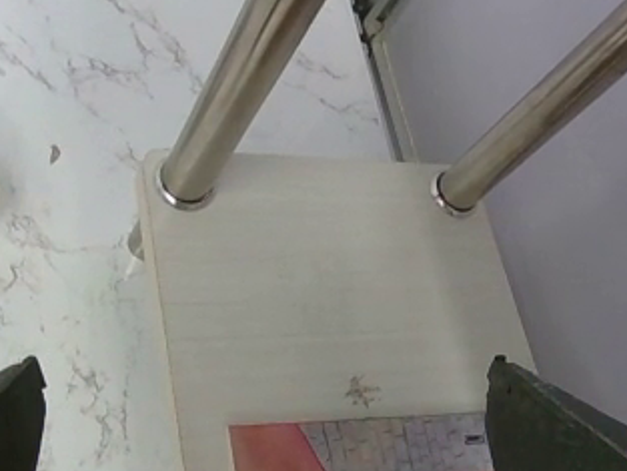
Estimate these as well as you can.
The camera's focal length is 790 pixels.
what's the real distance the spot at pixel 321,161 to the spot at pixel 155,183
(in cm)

9.5

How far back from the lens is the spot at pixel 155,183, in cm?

37.3

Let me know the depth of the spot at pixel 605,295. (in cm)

44.4

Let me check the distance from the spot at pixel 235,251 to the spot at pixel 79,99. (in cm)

15.8

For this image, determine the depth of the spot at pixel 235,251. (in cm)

37.2

